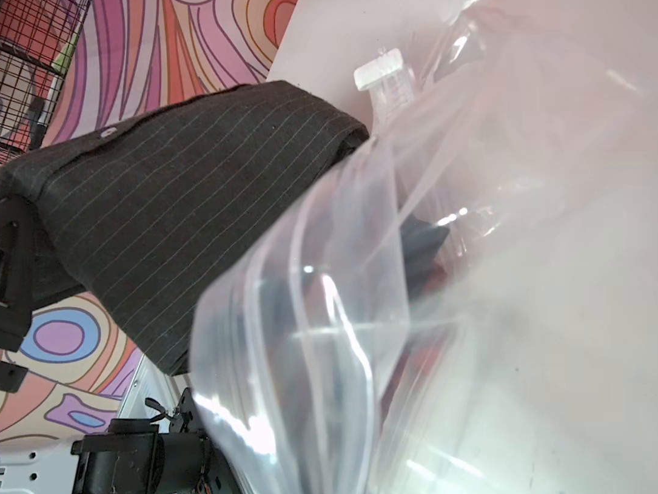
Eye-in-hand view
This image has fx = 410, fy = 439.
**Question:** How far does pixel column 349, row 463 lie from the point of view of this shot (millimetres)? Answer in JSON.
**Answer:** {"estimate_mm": 84}

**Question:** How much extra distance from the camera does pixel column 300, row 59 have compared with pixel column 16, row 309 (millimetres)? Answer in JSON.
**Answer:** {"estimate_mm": 346}

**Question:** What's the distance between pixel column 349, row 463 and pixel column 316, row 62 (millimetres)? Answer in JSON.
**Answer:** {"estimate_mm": 565}

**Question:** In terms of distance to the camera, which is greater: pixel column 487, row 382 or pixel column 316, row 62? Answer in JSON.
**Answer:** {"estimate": "pixel column 316, row 62"}

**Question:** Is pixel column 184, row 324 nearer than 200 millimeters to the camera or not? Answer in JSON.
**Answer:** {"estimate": false}

